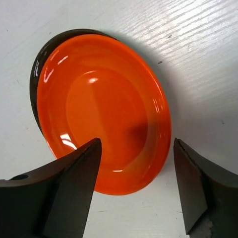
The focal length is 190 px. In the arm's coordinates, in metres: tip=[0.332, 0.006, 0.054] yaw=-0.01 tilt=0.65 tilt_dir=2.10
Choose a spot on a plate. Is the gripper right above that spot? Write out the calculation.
Plate: at (101, 109)
Going straight down, the gripper lands at: (150, 129)
Gap right in the picture ≈ -0.054 m
Gap up in the picture ≈ 0.012 m
Picture right, in the arm's axes = (cos(yaw), sin(yaw)) = (cos(-0.01), sin(-0.01)) = (1.000, -0.010)
Picture up, in the arm's axes = (-sin(yaw), cos(yaw)) = (0.010, 1.000)
Move = gap right · picture right + gap up · picture up = -0.054 · (1.000, -0.010) + 0.012 · (0.010, 1.000) = (-0.054, 0.013) m
Goal = tip + move = (0.332, 0.006) + (-0.054, 0.013) = (0.278, 0.019) m
Distance to move = √((-0.054)² + 0.013²) = 0.056 m
Lined up (within 0.02 m)? 0.056 ≥ 0.02, so no
